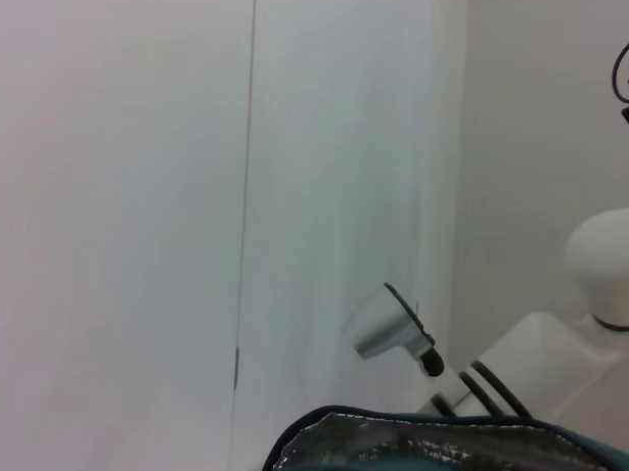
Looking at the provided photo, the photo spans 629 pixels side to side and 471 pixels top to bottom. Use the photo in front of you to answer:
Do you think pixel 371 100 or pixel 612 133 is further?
pixel 612 133

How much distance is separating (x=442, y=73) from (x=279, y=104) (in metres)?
0.806

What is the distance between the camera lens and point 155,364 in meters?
0.527

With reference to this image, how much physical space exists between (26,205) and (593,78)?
1.444m

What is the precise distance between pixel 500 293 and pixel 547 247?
0.162m

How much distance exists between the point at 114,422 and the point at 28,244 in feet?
0.544

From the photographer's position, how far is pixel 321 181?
0.818 metres

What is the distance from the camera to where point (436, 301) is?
4.864ft

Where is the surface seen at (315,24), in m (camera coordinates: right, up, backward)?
(0.001, 0.262, -0.773)

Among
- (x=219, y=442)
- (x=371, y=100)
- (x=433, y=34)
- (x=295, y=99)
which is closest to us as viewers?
(x=219, y=442)

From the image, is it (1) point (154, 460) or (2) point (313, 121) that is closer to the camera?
(1) point (154, 460)

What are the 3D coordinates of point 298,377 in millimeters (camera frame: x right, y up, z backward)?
(-21, -180, -790)

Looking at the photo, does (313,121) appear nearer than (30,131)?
No

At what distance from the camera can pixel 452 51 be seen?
1.480 meters

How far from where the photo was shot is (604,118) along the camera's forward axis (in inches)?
58.86

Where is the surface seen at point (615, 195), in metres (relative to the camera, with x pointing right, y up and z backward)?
(0.705, 0.094, -1.480)

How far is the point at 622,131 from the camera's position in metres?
1.477

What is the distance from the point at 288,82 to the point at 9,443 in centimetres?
47.2

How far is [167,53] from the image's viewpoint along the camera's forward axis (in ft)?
1.696

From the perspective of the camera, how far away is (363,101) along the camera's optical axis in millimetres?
946

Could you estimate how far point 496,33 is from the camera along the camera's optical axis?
161.7cm

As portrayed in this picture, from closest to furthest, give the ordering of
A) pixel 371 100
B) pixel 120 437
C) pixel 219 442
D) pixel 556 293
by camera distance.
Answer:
pixel 120 437 < pixel 219 442 < pixel 371 100 < pixel 556 293

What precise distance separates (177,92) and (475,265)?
1.231m
